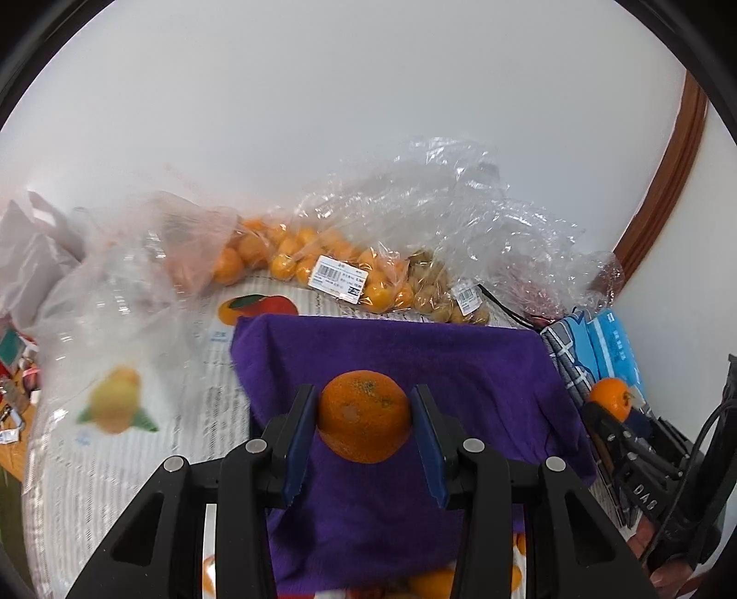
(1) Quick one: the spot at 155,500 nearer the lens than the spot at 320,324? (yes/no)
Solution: Yes
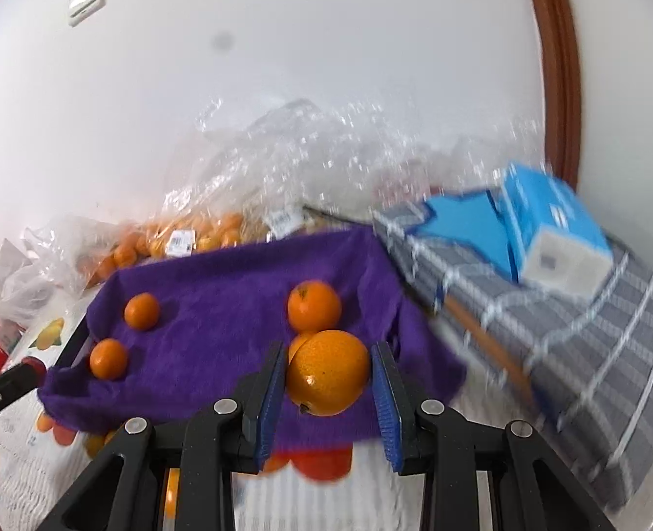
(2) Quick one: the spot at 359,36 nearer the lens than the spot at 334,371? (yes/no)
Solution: No
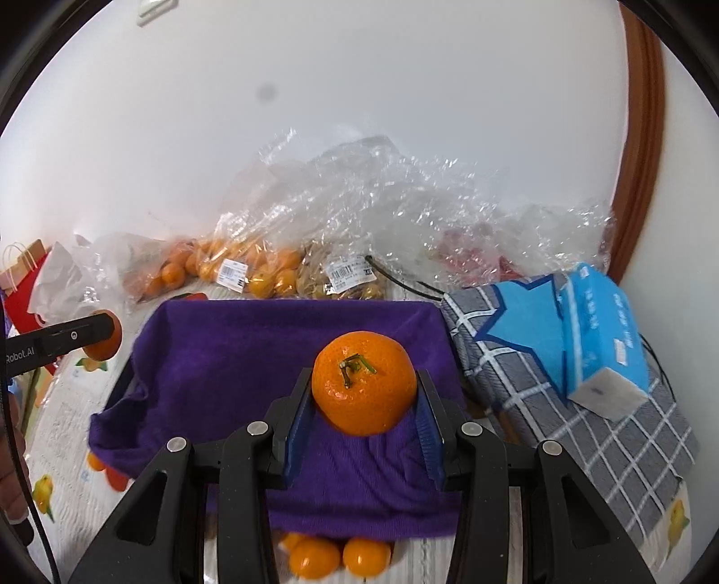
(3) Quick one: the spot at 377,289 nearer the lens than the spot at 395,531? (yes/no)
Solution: No
